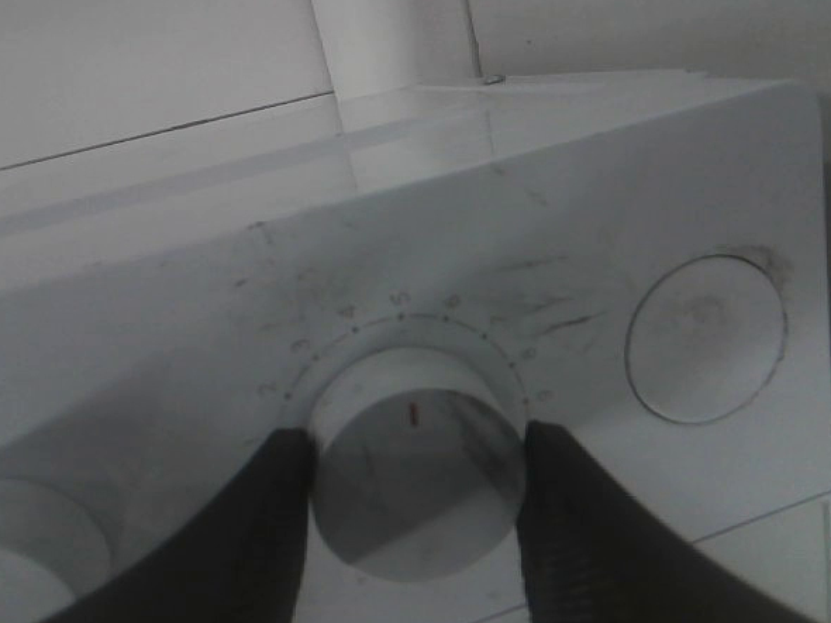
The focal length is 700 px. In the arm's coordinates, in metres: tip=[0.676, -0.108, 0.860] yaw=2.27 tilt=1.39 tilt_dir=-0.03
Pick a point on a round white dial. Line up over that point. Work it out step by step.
Round white dial: pixel (413, 437)
Spot straight below the gripper: (412, 478)
Offset right in the image ≈ -0.005 m
Offset up in the image ≈ 0.009 m
Image right, in the arm's axes = (cos(yaw), sin(yaw)) = (cos(2.27), sin(2.27)) = (-0.644, 0.765)
Image up, in the arm's axes = (-sin(yaw), cos(yaw)) = (-0.765, -0.644)
Move = offset right × image right + offset up × image up = -0.005 × (-0.644, 0.765) + 0.009 × (-0.765, -0.644) = (-0.004, -0.010) m
Target = tip + move = (0.676, -0.108) + (-0.004, -0.010) = (0.672, -0.118) m
Distance to move = √((-0.004)² + (-0.010)²) = 0.011 m
Lined up already (within 0.02 m)? 0.011 < 0.02, so yes
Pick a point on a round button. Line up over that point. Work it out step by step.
Round button: pixel (703, 337)
Spot straight below the gripper: (412, 478)
Offset right in the image ≈ -0.013 m (measured parallel to the ground, though from here the point appears right of the landing spot)
Offset up in the image ≈ -0.012 m (measured parallel to the ground, though from here the point appears above the landing spot)
Image right, in the arm's axes = (cos(yaw), sin(yaw)) = (cos(2.27), sin(2.27)) = (-0.644, 0.765)
Image up, in the arm's axes = (-sin(yaw), cos(yaw)) = (-0.765, -0.644)
Move = offset right × image right + offset up × image up = -0.013 × (-0.644, 0.765) + (-0.012) × (-0.765, -0.644) = (0.018, -0.002) m
Target = tip + move = (0.676, -0.108) + (0.018, -0.002) = (0.694, -0.110) m
Distance to move = √(0.018² + (-0.002)²) = 0.018 m
Lined up already (within 0.02 m)? 0.018 < 0.02, so yes
